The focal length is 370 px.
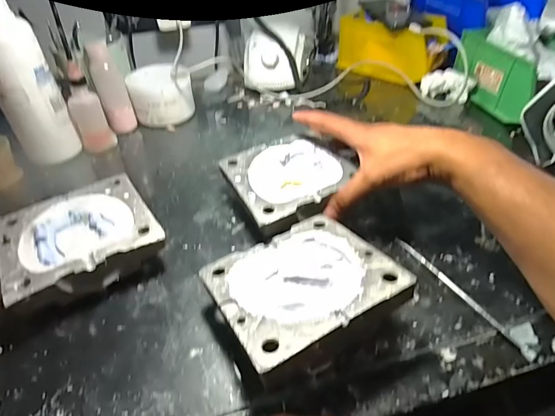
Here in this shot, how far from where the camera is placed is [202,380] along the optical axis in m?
0.272

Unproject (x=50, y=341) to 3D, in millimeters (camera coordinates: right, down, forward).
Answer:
(-186, 109, 301)

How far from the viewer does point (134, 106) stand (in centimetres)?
54.7

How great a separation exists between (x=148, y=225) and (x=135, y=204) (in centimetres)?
3.5

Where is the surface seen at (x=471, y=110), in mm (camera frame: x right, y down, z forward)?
(321, -161, 606)

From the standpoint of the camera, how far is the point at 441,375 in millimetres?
271

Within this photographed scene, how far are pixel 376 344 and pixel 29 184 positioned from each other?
0.459 m

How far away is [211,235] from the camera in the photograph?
15.14 inches

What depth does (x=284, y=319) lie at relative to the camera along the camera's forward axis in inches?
9.65

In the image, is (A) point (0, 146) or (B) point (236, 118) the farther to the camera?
(B) point (236, 118)

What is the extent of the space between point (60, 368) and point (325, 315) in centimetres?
20.8

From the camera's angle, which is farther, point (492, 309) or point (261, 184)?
point (261, 184)

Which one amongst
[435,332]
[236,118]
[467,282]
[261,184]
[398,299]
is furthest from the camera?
[236,118]

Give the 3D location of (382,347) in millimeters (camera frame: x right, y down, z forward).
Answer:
(83, 110, 288)

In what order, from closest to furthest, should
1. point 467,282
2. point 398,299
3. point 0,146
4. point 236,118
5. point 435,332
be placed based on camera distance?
1. point 398,299
2. point 435,332
3. point 467,282
4. point 0,146
5. point 236,118

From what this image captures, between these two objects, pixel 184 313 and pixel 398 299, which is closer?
pixel 398 299

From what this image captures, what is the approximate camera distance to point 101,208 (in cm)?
35.5

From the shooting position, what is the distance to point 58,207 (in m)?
0.359

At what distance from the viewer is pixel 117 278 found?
1.071 ft

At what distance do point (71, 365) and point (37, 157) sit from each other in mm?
304

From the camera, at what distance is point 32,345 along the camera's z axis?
0.298 m

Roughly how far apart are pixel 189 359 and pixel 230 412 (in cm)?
5.2

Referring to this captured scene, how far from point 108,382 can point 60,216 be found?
164 mm
